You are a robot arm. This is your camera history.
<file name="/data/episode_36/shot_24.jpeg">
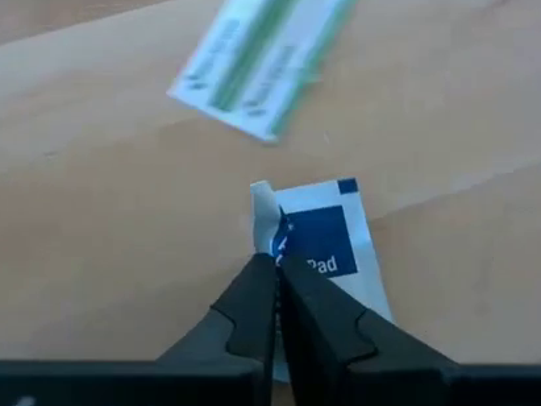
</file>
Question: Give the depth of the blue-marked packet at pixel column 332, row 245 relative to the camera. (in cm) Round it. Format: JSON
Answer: {"answer_cm": 11}

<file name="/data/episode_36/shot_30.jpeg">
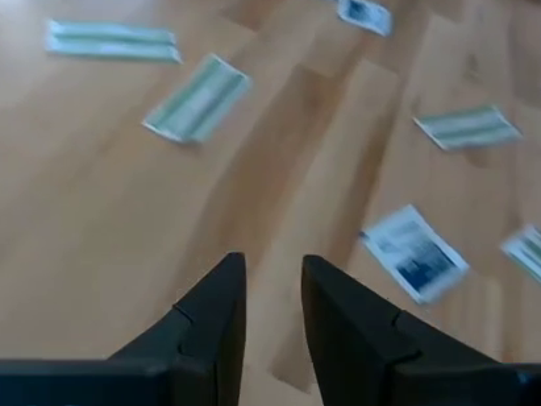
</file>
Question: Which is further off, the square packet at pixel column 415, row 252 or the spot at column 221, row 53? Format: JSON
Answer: {"answer": "spot at column 221, row 53"}

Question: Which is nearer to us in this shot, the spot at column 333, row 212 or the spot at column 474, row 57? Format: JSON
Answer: {"answer": "spot at column 333, row 212"}

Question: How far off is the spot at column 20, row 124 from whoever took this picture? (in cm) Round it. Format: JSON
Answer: {"answer_cm": 24}

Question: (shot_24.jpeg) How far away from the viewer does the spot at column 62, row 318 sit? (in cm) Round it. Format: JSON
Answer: {"answer_cm": 10}

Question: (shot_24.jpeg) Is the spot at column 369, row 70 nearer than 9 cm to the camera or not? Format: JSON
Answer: {"answer": false}

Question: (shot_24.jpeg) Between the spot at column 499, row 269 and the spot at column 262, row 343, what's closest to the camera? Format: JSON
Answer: {"answer": "spot at column 262, row 343"}

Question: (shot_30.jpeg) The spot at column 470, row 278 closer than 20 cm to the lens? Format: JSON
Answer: {"answer": false}

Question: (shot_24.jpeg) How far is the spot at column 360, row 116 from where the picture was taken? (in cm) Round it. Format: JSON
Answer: {"answer_cm": 13}

